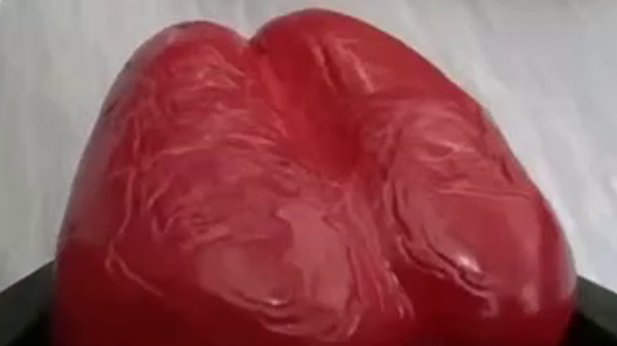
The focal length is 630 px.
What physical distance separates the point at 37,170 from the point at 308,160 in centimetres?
8.6

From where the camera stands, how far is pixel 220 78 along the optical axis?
0.267ft

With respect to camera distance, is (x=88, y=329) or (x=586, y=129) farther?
(x=586, y=129)

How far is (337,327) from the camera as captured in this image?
0.063 meters

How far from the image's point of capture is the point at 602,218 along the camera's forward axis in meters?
0.148

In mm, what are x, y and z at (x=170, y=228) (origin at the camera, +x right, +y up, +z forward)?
(-15, -6, 67)

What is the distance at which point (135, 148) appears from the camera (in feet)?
0.243

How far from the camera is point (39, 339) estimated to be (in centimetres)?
7.4

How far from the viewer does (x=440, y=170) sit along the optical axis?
3.02 inches

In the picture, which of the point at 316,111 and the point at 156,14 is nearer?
the point at 316,111

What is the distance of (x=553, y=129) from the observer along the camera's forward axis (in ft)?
0.516

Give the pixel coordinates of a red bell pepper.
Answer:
(304,261)

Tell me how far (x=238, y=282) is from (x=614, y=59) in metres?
0.141

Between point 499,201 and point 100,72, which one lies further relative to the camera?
point 100,72

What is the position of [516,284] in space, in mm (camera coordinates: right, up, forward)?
(22, -12, 71)

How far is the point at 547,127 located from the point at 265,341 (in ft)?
0.383

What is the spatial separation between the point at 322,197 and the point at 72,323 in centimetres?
3.1

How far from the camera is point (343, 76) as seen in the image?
8.3 centimetres
